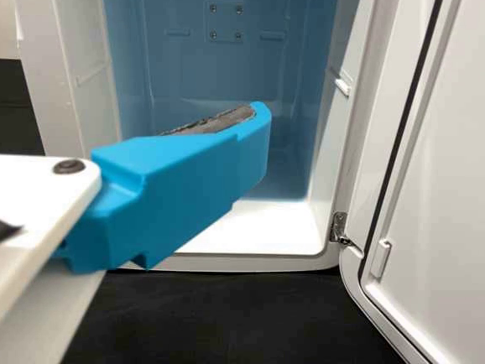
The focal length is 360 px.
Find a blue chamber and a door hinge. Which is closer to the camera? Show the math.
Blue chamber: at (211, 37), depth ≈ 44.2 cm
Door hinge: at (338, 236), depth ≈ 32.6 cm
Comparison: 32.6 < 44.2
Closer: door hinge
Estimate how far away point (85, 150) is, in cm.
28.9
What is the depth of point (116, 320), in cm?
31.3
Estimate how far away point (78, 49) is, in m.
0.271
